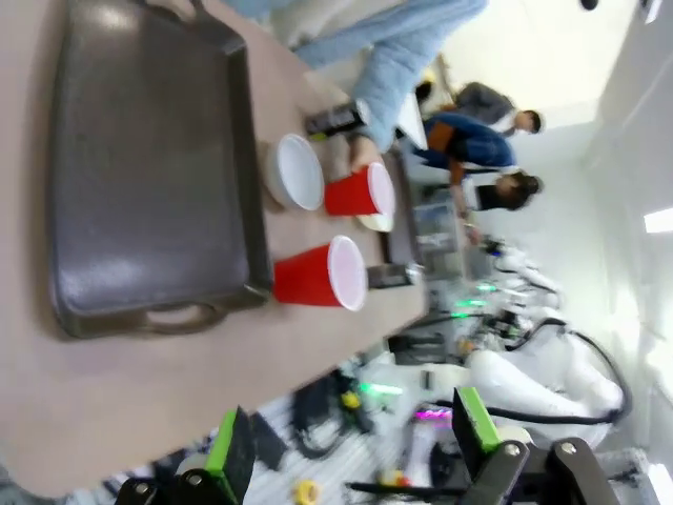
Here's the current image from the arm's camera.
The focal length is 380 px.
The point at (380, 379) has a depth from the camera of 1.072 meters.
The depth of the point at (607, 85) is 3.116 meters.
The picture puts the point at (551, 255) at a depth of 4.267 meters.
